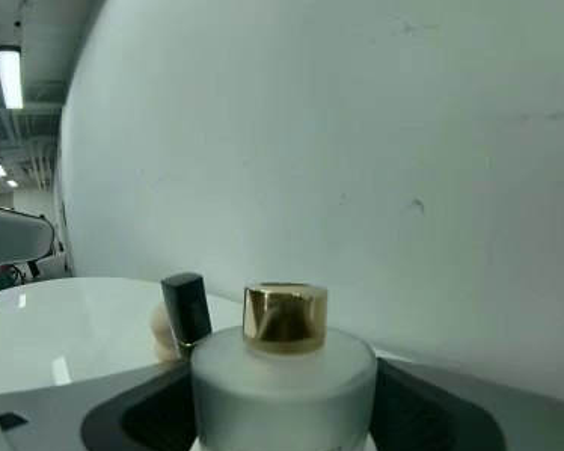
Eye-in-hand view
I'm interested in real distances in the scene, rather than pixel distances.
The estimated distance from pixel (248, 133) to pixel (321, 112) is 9.2 cm.
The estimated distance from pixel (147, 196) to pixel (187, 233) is 17.2 cm.
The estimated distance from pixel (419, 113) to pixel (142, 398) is 22.3 cm.
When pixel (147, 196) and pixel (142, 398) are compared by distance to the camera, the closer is pixel (142, 398).
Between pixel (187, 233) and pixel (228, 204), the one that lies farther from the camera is pixel (187, 233).
